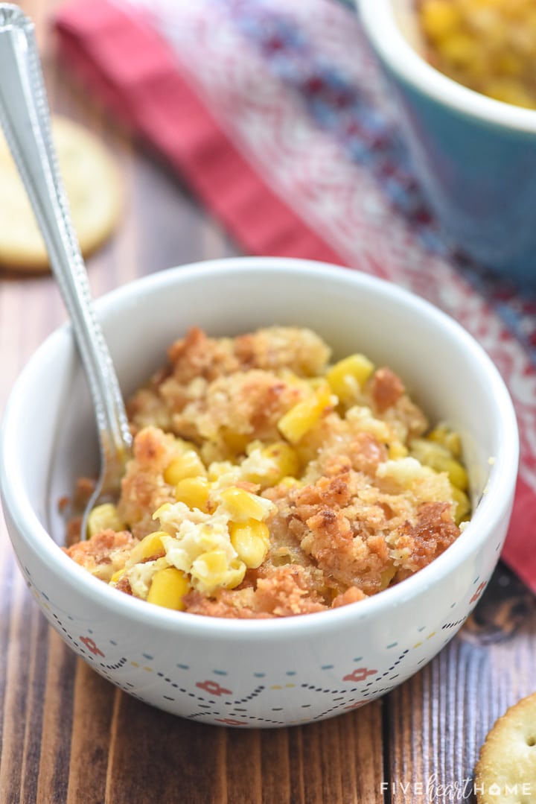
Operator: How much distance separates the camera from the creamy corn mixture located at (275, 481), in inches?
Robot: The camera is 11.7 in from the creamy corn mixture located at (275, 481).
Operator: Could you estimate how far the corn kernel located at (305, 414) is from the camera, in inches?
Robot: It's 11.9 in away.
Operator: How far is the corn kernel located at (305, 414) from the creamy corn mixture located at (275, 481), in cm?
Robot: Just about 1.6 cm.
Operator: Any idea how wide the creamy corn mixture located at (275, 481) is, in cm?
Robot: 8.3 cm wide.
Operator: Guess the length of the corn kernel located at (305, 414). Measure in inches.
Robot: I make the corn kernel located at (305, 414) about 0.6 in.
